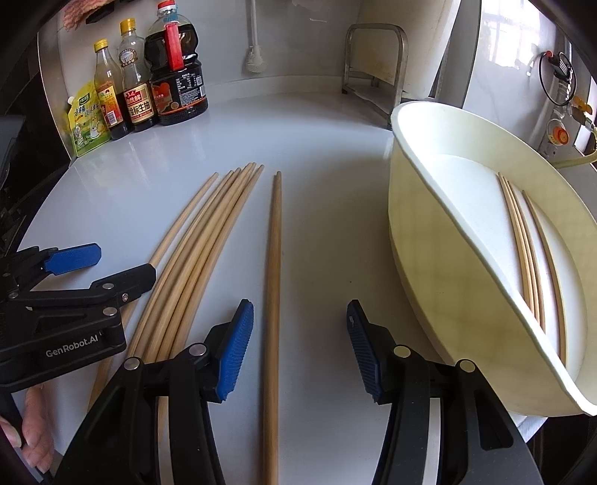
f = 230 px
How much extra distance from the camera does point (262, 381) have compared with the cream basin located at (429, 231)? 2.6 cm
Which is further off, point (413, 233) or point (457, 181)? point (457, 181)
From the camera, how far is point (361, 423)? 9.0 cm
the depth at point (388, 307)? 13.0 cm
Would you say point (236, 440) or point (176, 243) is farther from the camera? point (176, 243)
